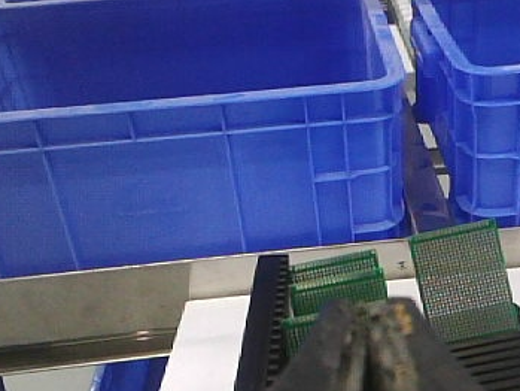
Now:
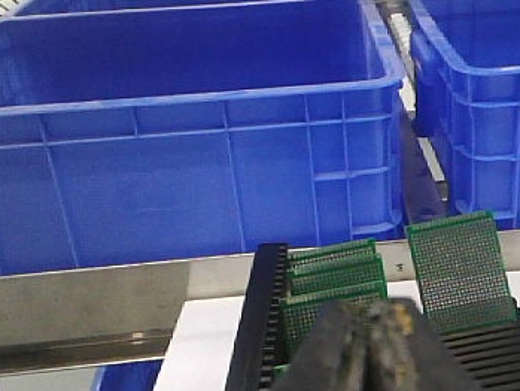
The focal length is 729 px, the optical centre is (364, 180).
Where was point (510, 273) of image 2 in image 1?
[512, 271]
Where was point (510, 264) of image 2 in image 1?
[512, 261]
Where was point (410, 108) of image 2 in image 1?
[410, 93]
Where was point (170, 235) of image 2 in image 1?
[170, 235]
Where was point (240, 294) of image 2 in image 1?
[242, 295]
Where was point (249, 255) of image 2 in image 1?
[250, 257]
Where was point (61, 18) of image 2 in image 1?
[54, 5]
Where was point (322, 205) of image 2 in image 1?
[323, 205]
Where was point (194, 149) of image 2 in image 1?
[192, 152]
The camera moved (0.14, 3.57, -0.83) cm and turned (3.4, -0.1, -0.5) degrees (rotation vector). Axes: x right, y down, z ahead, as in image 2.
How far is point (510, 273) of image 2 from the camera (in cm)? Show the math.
Same point in image 1: (512, 271)
Lens distortion: small
Without the rotation = (512, 271) rotated by (-3.4, 0.1, 0.5) degrees = (514, 317)
Disparity in y = 317 - 273 = 44 px
Pixels from centre = 317 - 180 = 137 px
Depth = (focal length * move down - pixels from centre * move ahead) / disparity = (729 * 3.57 - 137 * (-0.83)) / 44 = (2602.53 - (-113.71)) / 44 = 2716.24 / 44 = 61.7 cm
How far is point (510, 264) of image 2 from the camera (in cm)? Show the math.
Same point in image 1: (512, 261)
Lens distortion: small
Without the rotation = (512, 261) rotated by (-3.4, 0.1, 0.5) degrees = (514, 306)
Disparity in y = 306 - 264 = 42 px
Pixels from centre = 306 - 180 = 126 px
Depth = (focal length * move down - pixels from centre * move ahead) / disparity = (729 * 3.57 - 126 * (-0.83)) / 42 = (2602.53 - (-104.58)) / 42 = 2707.11 / 42 = 64.5 cm
